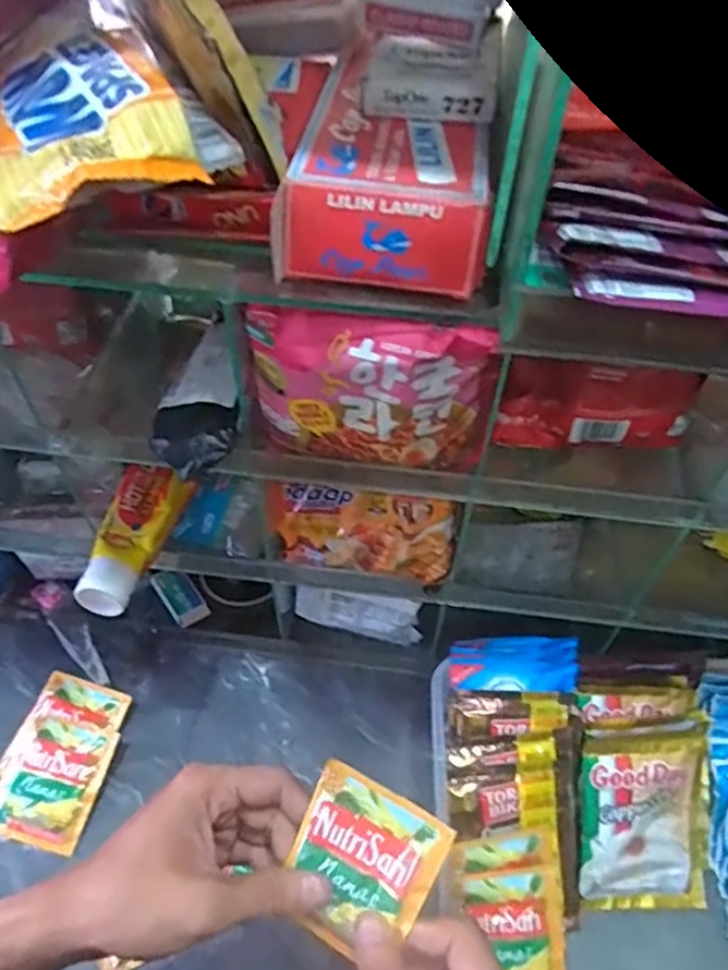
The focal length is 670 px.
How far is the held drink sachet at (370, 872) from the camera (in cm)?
34.9
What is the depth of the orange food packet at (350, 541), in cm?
47.2
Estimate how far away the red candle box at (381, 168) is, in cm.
33.6
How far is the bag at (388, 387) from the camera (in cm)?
35.7
